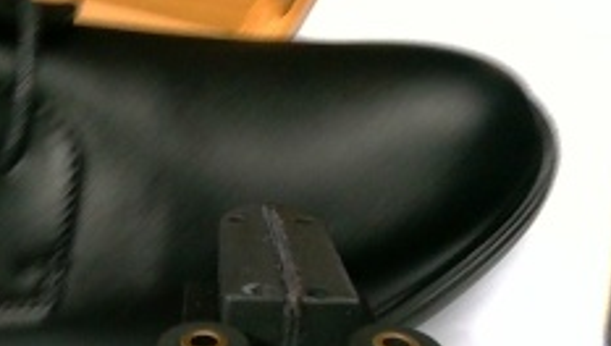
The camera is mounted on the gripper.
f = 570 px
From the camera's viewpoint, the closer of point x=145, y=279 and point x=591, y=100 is point x=145, y=279.
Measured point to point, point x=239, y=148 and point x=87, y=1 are 15.6 centimetres apart.
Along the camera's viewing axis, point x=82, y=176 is 12.0 centimetres out.
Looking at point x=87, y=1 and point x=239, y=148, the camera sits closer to point x=239, y=148.
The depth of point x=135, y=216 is 12.3 centimetres.
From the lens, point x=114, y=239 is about 12.1 centimetres away.
